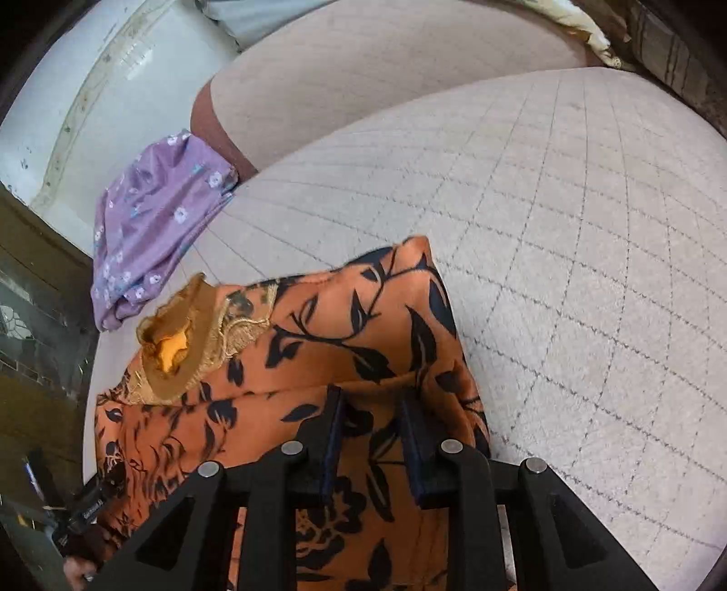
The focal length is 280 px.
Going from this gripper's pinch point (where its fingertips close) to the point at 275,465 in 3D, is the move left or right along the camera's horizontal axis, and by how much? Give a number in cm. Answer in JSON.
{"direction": "left", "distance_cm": 2.7}

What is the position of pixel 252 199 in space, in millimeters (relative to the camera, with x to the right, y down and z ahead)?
(-155, -161, 328)

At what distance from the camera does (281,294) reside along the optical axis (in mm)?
179

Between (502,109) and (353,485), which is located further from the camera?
(502,109)

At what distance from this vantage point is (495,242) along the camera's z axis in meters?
0.150

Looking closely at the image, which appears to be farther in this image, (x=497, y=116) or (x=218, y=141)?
(x=218, y=141)

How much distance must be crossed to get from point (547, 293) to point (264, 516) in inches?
6.02

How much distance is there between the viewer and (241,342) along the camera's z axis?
7.25 inches

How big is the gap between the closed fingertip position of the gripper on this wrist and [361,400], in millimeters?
6

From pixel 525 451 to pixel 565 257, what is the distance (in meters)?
0.107

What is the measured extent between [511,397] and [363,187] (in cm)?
20.2

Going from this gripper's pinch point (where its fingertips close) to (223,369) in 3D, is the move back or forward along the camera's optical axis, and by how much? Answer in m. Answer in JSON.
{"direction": "forward", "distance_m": 0.050}

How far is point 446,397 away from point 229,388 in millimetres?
140

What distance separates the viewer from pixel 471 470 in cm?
6.5

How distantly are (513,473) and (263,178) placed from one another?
1.418 ft

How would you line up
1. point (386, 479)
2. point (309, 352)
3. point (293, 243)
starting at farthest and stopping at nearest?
point (293, 243), point (309, 352), point (386, 479)

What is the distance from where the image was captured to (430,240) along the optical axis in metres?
0.171

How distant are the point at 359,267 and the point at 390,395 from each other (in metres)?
0.070

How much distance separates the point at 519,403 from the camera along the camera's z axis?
111 mm

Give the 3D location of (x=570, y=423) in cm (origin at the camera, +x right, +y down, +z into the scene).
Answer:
(9.2, 4.7, 9.5)

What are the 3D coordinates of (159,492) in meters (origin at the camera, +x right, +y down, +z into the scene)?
(-0.165, 0.137, 0.141)

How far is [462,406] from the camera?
4.03 inches

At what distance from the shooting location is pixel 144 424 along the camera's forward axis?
0.178 metres

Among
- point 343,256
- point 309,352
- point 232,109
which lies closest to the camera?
point 309,352

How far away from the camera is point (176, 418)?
16.3cm

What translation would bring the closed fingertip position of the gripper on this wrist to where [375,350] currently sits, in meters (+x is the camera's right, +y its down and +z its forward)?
(0.003, -0.022, 0.003)

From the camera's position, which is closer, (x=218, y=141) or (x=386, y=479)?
(x=386, y=479)
